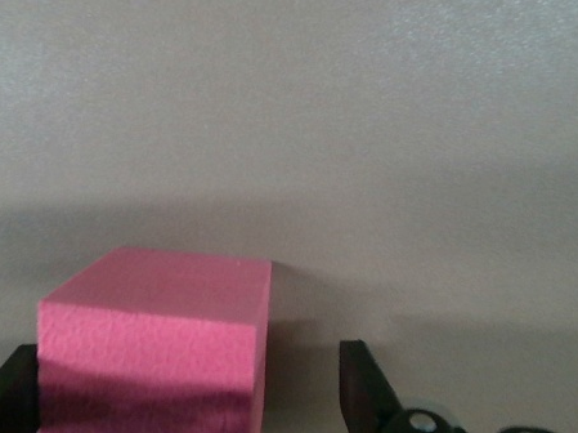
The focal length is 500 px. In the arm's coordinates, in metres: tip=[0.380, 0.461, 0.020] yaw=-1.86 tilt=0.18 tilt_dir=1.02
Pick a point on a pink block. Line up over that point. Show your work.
Pink block: at (153, 335)
Spot straight below the gripper: (194, 348)
Gap right in the picture ≈ -0.001 m
Gap up in the picture ≈ 0.021 m
Picture right, in the arm's axes = (cos(yaw), sin(yaw)) = (cos(-1.86), sin(-1.86)) = (-0.285, -0.958)
Picture up, in the arm's axes = (-sin(yaw), cos(yaw)) = (0.958, -0.285)
Move = gap right * picture right + gap up * picture up = -0.001 * (-0.285, -0.958) + 0.021 * (0.958, -0.285) = (0.020, -0.005) m
Goal = tip + move = (0.380, 0.461) + (0.020, -0.005) = (0.400, 0.456) m
Length of the move = sqrt(0.020^2 + (-0.005)^2) = 0.021 m
Lined up before the move (within 0.02 m)? 0.021 >= 0.02, so no
